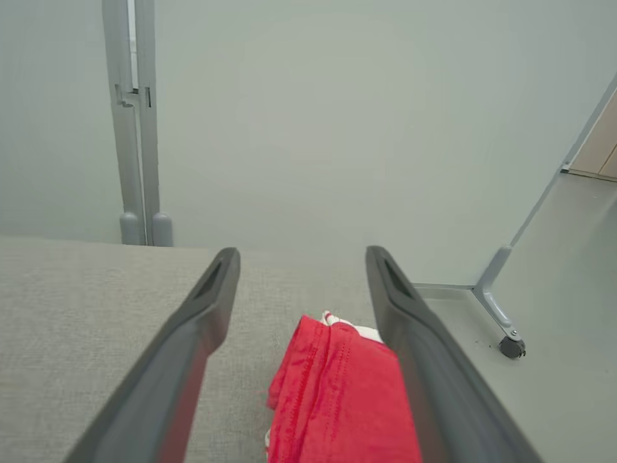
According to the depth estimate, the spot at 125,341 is 27.3cm from the camera.
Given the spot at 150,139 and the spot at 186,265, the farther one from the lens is the spot at 150,139.
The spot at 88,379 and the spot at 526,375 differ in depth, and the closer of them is the spot at 88,379.
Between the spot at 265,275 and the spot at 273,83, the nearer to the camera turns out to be the spot at 265,275.
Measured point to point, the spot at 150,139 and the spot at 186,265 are 35.0cm apart.
